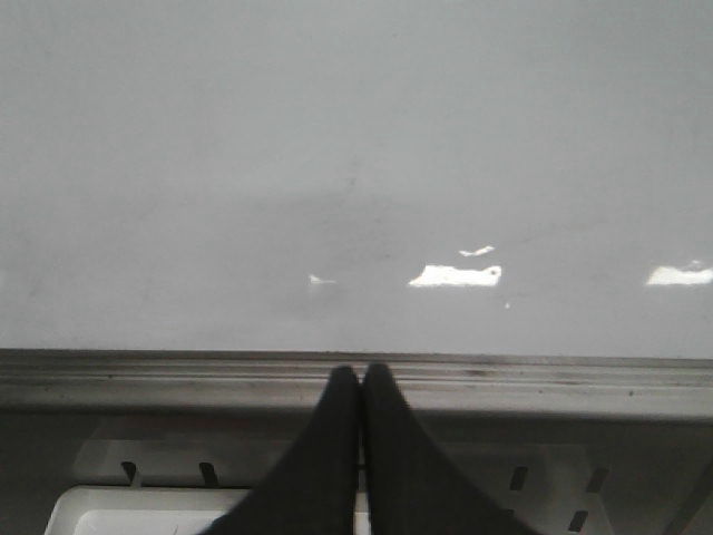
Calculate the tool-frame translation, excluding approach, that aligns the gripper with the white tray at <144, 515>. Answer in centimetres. You'd move 11.4 centimetres to the left and 16.2 centimetres down.
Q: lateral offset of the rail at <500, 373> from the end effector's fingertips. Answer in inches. Approximately 1.8 inches to the right.
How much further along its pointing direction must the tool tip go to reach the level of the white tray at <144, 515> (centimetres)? 12.9 centimetres ahead.
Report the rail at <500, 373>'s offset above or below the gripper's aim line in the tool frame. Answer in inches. The up/down offset of the rail at <500, 373> from the tool axis, in gripper coordinates, is 1.0 inches down.
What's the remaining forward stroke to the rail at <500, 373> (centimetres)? Around 5.1 centimetres to go.
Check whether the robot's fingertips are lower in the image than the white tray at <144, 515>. No.
